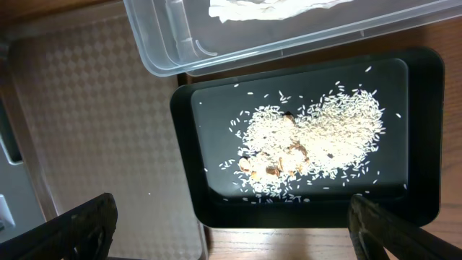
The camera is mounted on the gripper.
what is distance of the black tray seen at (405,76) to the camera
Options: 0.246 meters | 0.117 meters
0.246 meters
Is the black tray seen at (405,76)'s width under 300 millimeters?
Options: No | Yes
Yes
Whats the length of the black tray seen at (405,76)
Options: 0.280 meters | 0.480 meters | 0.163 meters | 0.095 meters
0.280 meters
